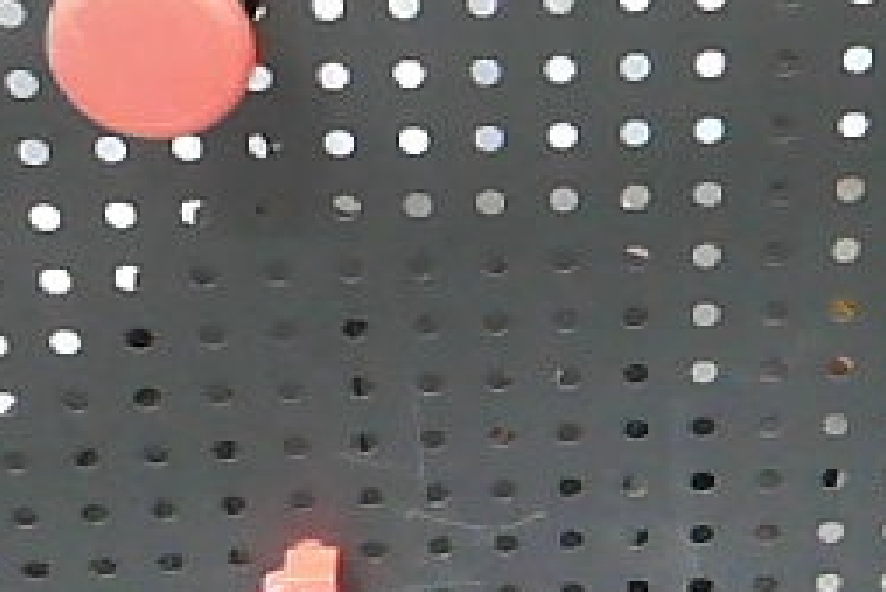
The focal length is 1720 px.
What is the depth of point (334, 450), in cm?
40.1
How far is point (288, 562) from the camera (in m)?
0.412
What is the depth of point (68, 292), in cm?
37.9
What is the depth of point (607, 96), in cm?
36.7
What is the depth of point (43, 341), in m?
0.384
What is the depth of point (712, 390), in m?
0.403
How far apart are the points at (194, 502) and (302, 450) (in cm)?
3.0
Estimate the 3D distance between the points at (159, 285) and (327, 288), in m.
0.037
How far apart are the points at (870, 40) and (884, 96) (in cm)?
1.4
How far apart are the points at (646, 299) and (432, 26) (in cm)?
8.1
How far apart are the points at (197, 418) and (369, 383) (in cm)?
4.0
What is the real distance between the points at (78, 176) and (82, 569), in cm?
10.6
